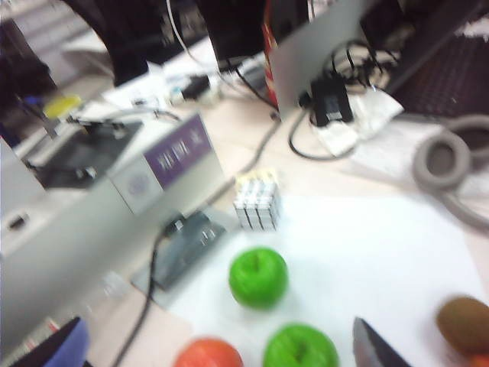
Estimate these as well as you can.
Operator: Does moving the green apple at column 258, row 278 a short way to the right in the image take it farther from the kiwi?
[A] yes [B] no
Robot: B
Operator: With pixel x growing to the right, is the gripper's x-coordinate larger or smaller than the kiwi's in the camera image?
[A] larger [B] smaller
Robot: B
